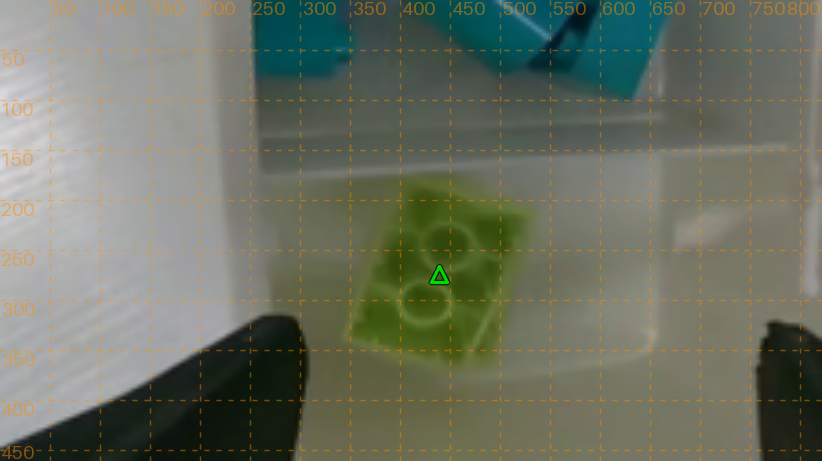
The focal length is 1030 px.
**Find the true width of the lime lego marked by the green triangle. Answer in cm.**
3.9 centimetres

